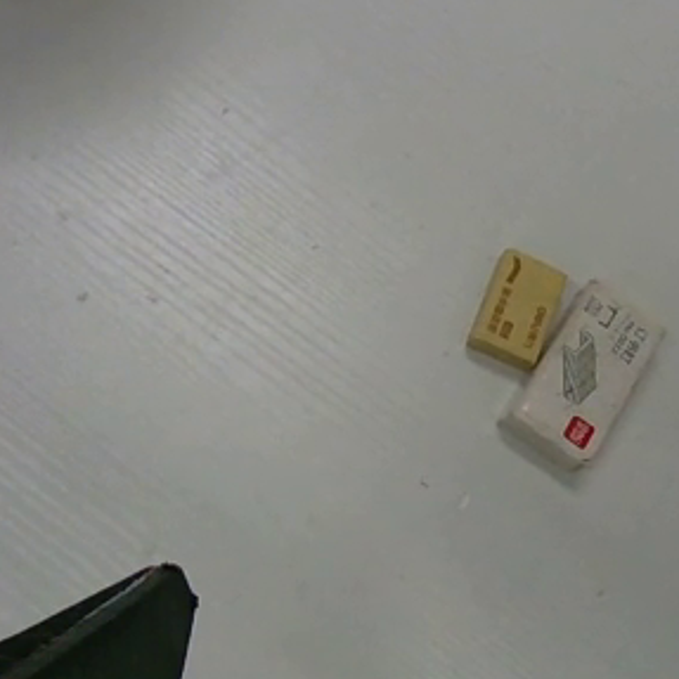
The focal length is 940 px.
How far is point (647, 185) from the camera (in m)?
0.322
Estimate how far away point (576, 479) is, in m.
0.301
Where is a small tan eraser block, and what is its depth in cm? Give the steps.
Location: (521, 299)
Edge pixels: (499, 357), (538, 260)
Size in the image = √((538 - 499)² + (357 - 260)²) = 105 px
Actual size ≈ 3.4 cm
Distance = focal length × actual size / size in the image = 940 × 3.4 / 105 = 30.4 cm
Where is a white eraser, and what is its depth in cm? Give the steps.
Location: (599, 351)
Edge pixels: (542, 448), (628, 304)
Size in the image = √((628 - 542)² + (448 - 304)²) = 168 px
Actual size ≈ 5.5 cm
Distance = focal length × actual size / size in the image = 940 × 5.5 / 168 = 30.8 cm
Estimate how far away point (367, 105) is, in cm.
30.1
